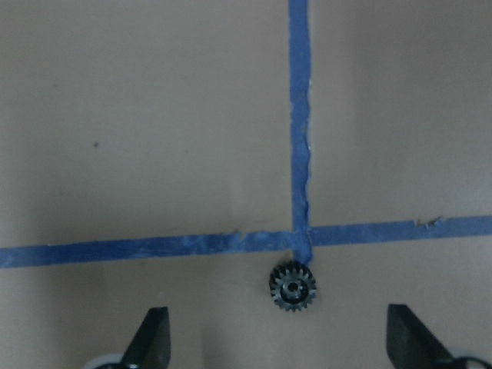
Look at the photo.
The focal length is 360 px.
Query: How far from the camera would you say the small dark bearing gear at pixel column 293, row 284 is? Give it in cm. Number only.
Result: 17.0
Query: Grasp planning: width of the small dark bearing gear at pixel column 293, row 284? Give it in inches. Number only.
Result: 0.9
